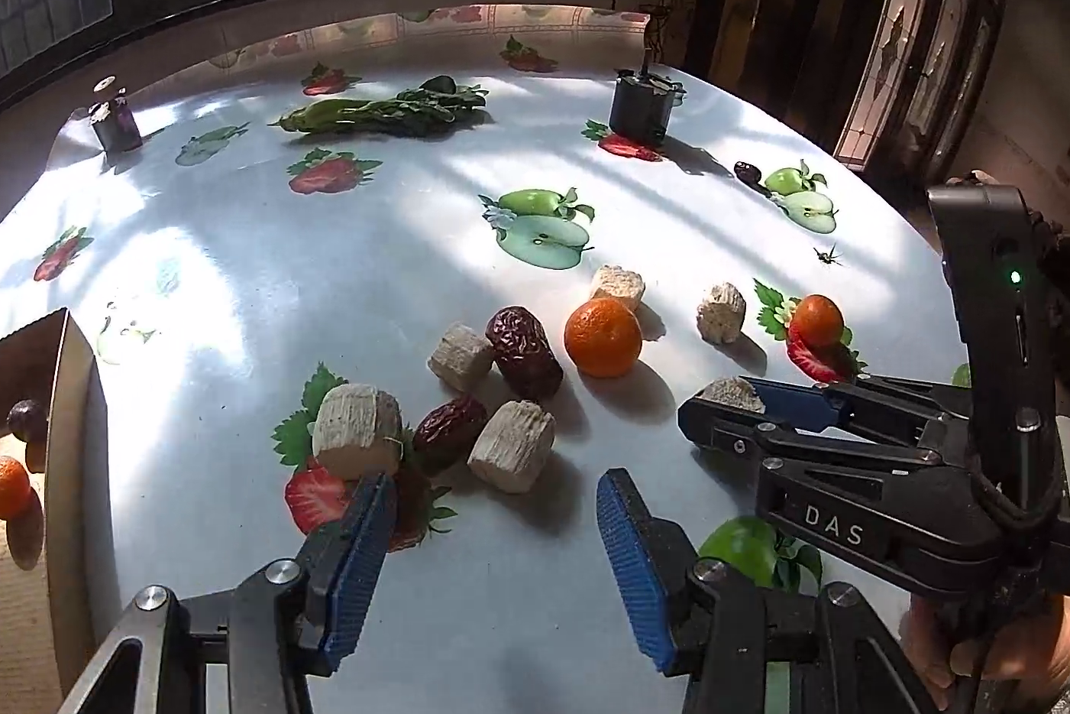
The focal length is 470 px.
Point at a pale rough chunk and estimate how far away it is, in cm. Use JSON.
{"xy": [509, 455], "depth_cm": 16.4}
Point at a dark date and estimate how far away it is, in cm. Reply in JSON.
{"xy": [526, 359], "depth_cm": 19.7}
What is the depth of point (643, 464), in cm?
19.0
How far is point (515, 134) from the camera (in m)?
0.39
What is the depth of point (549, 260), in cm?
27.3
